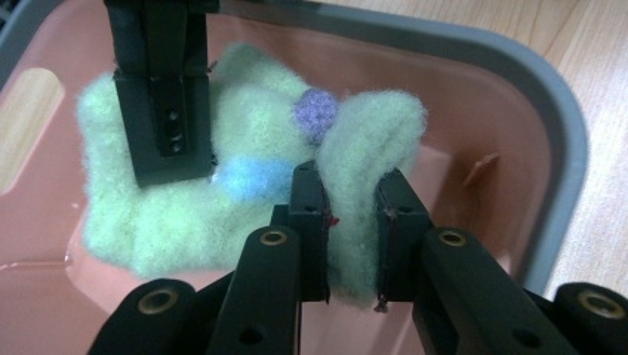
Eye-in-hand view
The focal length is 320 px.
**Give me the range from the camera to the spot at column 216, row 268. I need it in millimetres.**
~92 millimetres

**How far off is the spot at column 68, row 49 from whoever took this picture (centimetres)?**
~19.8 centimetres

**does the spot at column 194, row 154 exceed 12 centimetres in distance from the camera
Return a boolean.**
False

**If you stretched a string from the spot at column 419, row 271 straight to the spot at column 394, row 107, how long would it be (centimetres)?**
~4.4 centimetres

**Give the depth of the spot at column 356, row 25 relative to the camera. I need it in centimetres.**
~10.9 centimetres

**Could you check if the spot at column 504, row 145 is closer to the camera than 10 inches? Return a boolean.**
True

